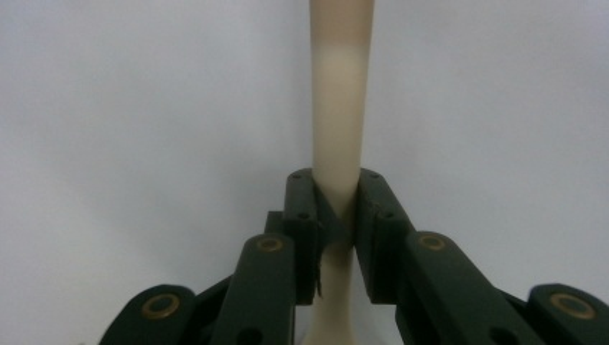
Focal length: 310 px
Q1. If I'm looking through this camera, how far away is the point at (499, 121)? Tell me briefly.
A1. Looking through the camera, the point at (499, 121) is about 12.5 cm away.

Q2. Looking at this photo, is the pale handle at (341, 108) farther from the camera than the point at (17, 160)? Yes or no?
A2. No.

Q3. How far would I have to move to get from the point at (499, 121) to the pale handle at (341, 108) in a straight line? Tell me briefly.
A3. The estimated distance from the pale handle at (341, 108) to the point at (499, 121) is 8.2 cm.

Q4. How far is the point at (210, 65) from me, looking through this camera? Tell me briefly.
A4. The point at (210, 65) sits 12.6 cm from the camera.

